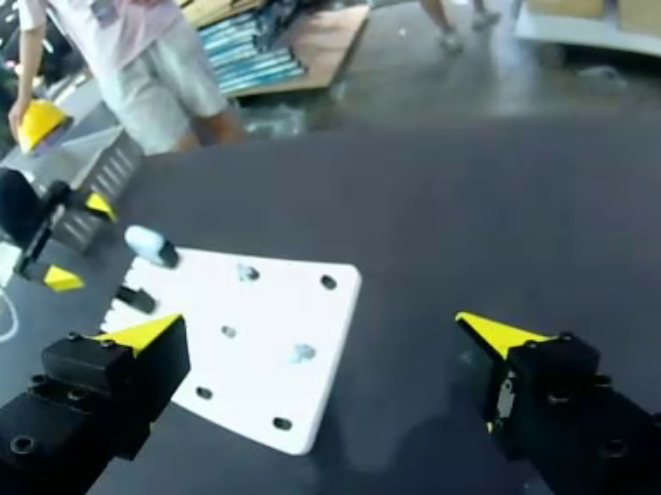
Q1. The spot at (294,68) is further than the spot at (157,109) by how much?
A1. Roughly 661 mm farther from the camera.

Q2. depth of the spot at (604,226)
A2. It's 232 mm away.

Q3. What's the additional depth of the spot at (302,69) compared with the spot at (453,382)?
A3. Approximately 1451 mm.

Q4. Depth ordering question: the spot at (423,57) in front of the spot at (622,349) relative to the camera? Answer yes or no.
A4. No

